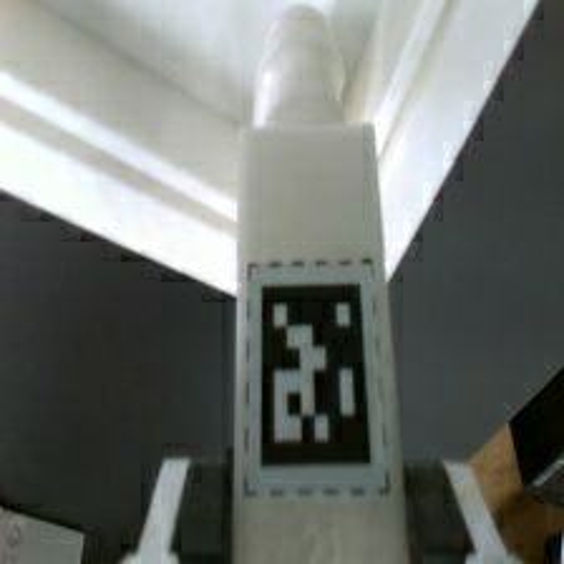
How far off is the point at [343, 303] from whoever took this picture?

3.0 inches

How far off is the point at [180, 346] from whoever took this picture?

9.3 inches

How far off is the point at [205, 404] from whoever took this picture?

10.4 inches

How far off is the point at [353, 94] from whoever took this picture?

6.1 inches

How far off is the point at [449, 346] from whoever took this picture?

9.2 inches

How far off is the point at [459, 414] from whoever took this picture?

10.5 inches

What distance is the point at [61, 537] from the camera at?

13.8 inches

